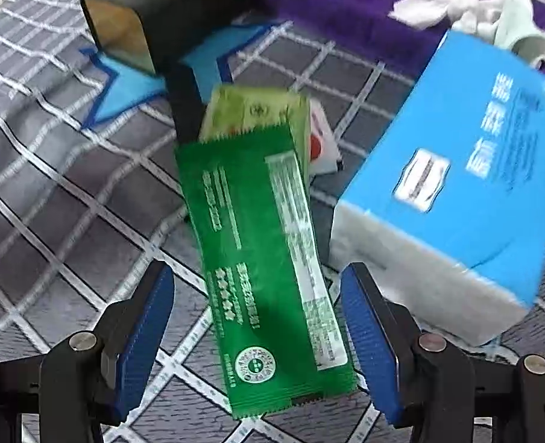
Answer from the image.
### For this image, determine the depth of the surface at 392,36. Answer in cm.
23.0 centimetres

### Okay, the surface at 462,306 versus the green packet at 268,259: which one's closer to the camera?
the surface at 462,306

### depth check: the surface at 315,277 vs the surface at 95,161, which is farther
the surface at 95,161

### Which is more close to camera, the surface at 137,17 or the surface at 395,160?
the surface at 395,160

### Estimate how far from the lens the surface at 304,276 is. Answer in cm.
15.7 centimetres

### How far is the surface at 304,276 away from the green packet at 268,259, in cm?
1.7 centimetres

